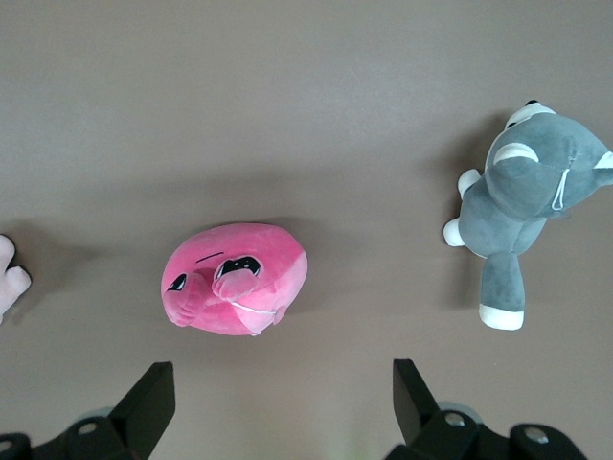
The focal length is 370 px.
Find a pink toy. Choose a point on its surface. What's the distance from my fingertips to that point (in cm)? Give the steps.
Where the fingertips would meet: pixel (284, 366), depth ≈ 16.4 cm
Pink toy: pixel (233, 280), depth ≈ 36.8 cm
Ahead = object depth − fingertip depth = 36.8 − 16.4 = 20.4 cm
Right of the fingertips ≈ -6.4 cm
Down from the fingertips ≈ -1.1 cm
Straight-line distance = √(ahead² + right² + down²) = √(20.4² + (-6.4)² + (-1.1)²) = 21.4 cm
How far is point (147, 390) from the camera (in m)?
0.125
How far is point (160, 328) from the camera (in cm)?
58.9
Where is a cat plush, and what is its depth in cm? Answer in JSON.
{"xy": [546, 163], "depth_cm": 37.4}
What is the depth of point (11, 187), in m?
0.533
